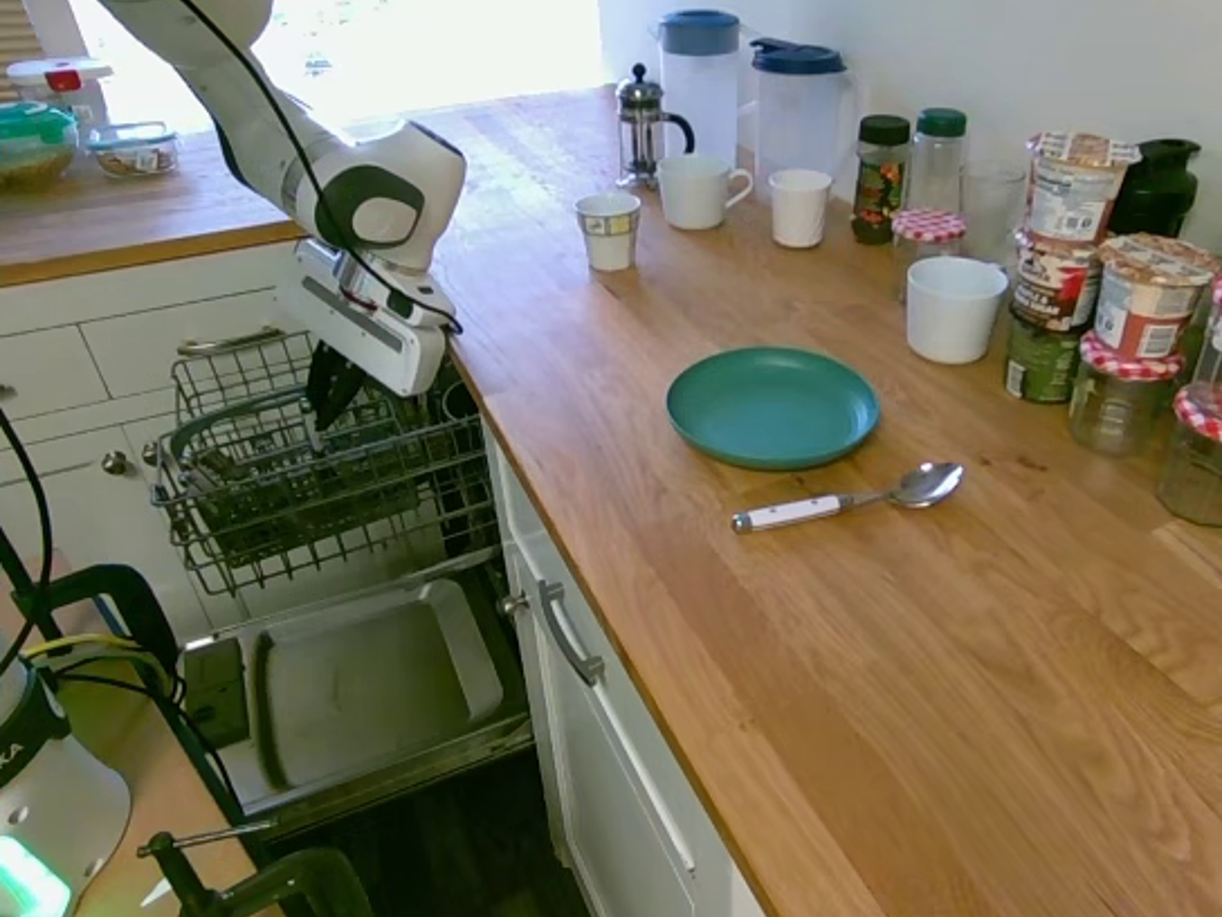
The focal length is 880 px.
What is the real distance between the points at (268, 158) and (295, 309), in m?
0.200
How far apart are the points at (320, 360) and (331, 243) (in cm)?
19.7
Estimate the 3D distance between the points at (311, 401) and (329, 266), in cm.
15.1
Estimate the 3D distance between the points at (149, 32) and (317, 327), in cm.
38.8
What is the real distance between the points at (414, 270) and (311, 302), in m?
0.132
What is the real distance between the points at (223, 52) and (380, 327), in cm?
33.7
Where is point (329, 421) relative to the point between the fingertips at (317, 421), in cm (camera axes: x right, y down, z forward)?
1.5, 0.0, -0.7
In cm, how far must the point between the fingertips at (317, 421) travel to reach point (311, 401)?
2.7
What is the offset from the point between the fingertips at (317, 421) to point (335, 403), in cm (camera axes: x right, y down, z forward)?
3.0, -2.0, -2.4
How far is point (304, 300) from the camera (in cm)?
93.5
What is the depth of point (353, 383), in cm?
94.8
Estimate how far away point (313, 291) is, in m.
0.933
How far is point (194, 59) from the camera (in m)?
0.612
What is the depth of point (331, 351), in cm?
94.1
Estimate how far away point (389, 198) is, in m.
0.800
